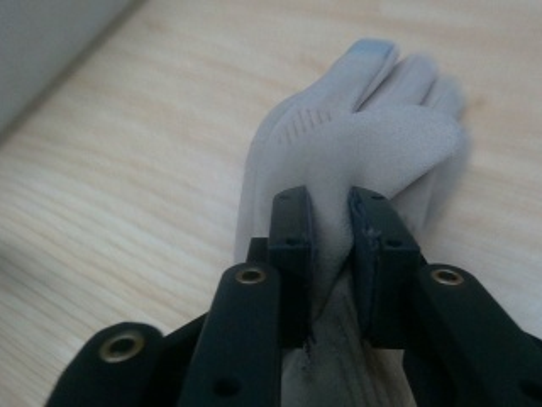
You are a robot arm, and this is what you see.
(1) depth of the surface at 478,228
[A] 289 mm [B] 137 mm [C] 609 mm
Solution: [B] 137 mm
(2) Farther one, the surface at 134,353 or the surface at 27,114?
[A] the surface at 27,114 [B] the surface at 134,353
Solution: [A] the surface at 27,114
(3) Which object lies further away from the lens, the surface at 344,177 or the surface at 412,83?
[A] the surface at 412,83 [B] the surface at 344,177
Solution: [A] the surface at 412,83
(4) What's the range from the camera to the surface at 209,233?
[A] 20 mm [B] 158 mm [C] 79 mm [D] 39 mm
Solution: [B] 158 mm
(5) Find the depth of the surface at 185,105.
[A] 45 mm [B] 201 mm [C] 95 mm [D] 427 mm
Solution: [B] 201 mm
(6) How far is the surface at 478,228 away from the surface at 412,83?
[A] 522 mm [B] 146 mm [C] 77 mm [D] 276 mm
Solution: [C] 77 mm
